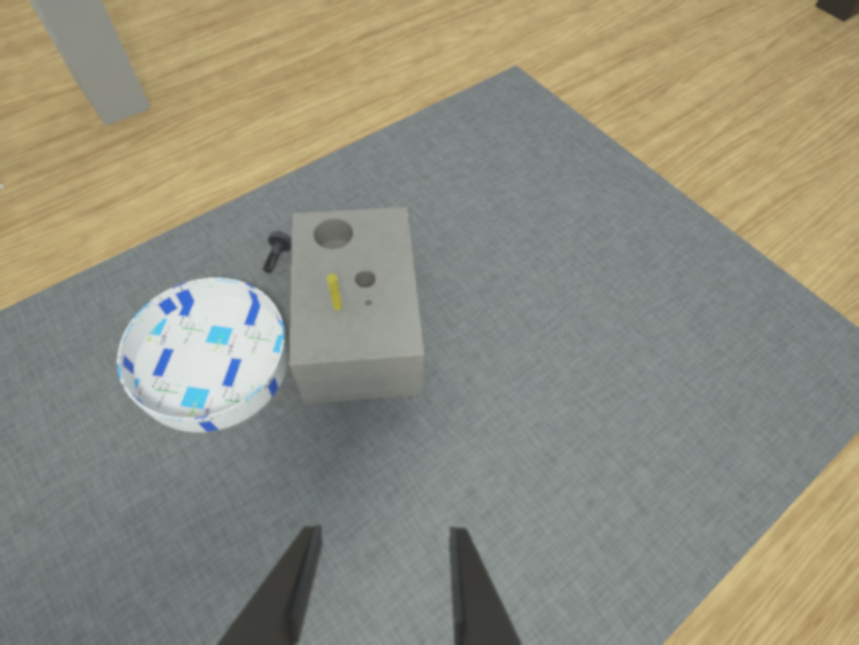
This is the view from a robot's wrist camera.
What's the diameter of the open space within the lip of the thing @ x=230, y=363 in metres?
about 0.13 metres

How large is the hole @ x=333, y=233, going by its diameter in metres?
about 0.03 metres

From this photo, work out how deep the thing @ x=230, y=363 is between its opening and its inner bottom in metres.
about 0.03 metres

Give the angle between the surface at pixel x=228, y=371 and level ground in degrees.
about 0 deg

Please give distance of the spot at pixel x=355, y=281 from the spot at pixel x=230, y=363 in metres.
about 0.14 metres

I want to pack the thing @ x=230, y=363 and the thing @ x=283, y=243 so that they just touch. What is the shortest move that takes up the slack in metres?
about 0.03 metres

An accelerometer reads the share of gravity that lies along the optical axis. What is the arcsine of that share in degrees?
about 59 deg

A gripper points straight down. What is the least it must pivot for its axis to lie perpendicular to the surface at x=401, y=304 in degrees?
about 0 deg

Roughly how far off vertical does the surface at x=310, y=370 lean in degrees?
about 1 deg

